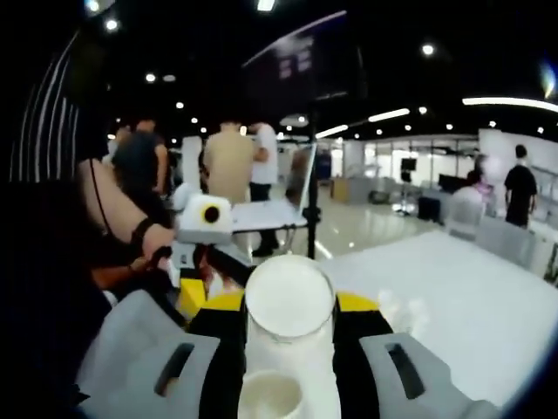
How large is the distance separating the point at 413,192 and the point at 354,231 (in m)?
2.833

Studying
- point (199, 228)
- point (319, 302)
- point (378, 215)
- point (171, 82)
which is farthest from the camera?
point (378, 215)

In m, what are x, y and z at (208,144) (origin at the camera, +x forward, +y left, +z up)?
(1.353, 0.662, 0.557)

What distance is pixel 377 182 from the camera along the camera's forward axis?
4.979 m

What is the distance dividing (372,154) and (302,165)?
17.478ft

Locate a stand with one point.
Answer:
(312,175)

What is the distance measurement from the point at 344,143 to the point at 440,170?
3.140m

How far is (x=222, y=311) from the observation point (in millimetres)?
79

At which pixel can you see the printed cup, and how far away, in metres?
[289, 312], 0.091 metres

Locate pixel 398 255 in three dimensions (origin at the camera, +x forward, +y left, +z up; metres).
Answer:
(0.642, -0.445, -0.176)

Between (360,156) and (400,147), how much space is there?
1332 millimetres

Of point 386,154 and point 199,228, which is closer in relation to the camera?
point 199,228

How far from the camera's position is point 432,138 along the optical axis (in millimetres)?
3867

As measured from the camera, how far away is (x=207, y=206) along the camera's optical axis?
22.3cm

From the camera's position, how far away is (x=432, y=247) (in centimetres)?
67.7

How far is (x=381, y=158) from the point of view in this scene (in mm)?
4935

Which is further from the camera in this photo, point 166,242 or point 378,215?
point 378,215

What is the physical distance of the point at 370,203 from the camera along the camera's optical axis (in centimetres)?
525.4

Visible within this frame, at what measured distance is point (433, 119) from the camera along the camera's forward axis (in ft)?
11.527
